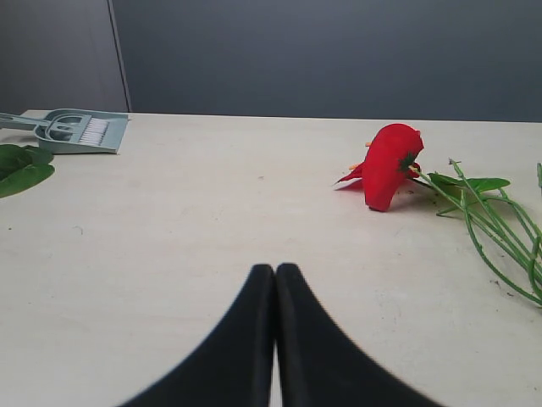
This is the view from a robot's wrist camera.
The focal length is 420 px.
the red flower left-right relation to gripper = Right
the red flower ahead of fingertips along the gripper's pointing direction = 0.319 metres
